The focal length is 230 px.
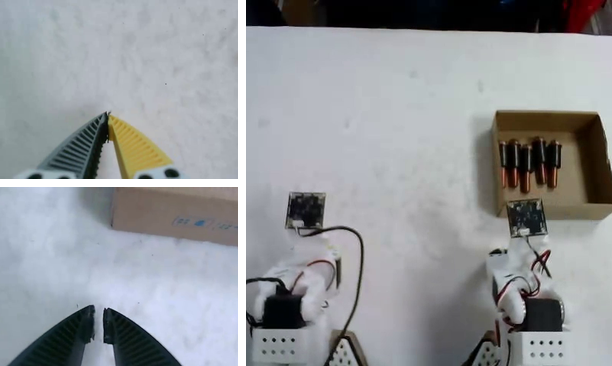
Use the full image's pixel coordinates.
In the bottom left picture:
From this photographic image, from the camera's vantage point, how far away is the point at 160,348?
99 mm

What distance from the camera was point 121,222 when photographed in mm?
163

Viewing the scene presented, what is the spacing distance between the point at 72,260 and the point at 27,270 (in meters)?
0.033

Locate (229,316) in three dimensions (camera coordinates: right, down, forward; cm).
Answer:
(8.3, 3.0, 17.8)

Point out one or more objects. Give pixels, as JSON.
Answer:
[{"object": "box wall", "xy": [188, 209]}]

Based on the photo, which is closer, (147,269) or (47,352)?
(47,352)

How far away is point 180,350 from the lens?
0.563ft

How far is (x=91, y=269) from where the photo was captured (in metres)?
0.173

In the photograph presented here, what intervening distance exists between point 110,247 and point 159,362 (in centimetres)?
10.5

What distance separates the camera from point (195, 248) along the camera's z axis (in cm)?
18.2

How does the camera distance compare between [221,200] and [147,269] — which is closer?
[221,200]

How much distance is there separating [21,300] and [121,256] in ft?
0.264

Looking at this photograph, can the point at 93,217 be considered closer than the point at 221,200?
No

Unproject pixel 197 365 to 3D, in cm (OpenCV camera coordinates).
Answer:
(5.7, 6.5, 17.1)

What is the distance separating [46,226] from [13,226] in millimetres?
24

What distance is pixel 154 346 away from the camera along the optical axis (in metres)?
0.101

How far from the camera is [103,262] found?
0.175 meters

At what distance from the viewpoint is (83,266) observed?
0.173 metres
